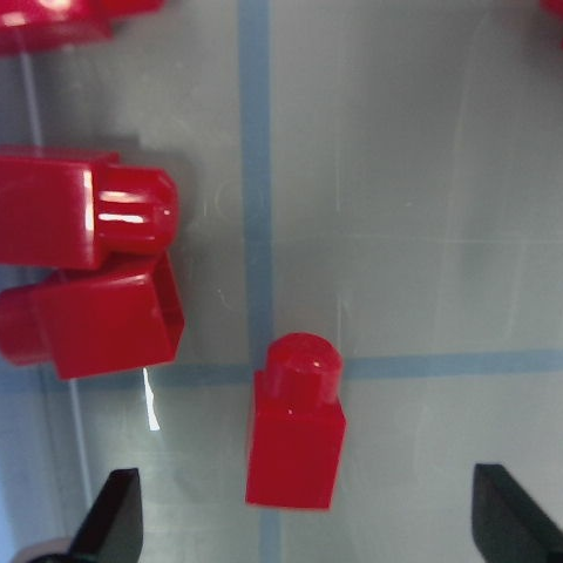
finger alignment to the red block at (298, 422) - Left 0.0 cm, then up 0.9 cm.
the red block at (298, 422) distance along gripper axis - 2.0 cm.
